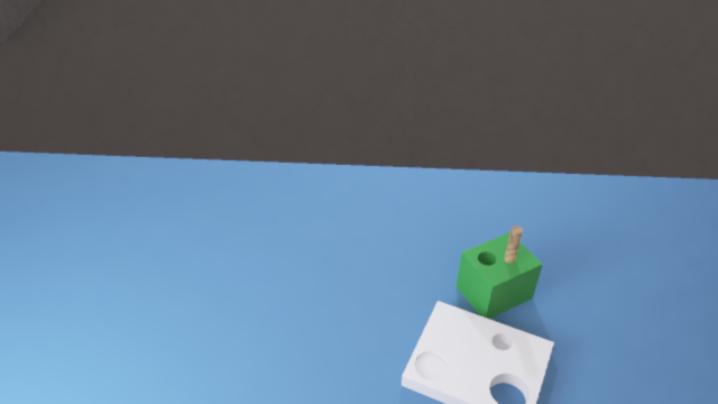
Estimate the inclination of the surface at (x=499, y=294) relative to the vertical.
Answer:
~0 degrees.
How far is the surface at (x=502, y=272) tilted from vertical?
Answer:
~90 degrees.
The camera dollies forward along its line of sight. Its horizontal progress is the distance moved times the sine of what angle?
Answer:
~47 degrees.
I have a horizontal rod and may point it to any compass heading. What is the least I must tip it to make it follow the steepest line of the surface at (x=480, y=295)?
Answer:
~90 degrees.
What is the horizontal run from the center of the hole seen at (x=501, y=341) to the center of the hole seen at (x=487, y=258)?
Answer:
~7.8 cm.
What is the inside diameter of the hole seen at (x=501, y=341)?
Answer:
~2.1 cm.
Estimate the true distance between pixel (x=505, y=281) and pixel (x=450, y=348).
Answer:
~8.9 cm.
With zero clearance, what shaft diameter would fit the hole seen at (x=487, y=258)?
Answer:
~2.0 cm.
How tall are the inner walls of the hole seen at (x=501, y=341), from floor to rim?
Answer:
~1.3 cm.
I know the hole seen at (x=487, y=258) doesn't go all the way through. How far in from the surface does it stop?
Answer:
~1.7 cm.
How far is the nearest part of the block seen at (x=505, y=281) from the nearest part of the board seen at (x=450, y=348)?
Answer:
~0.9 cm.
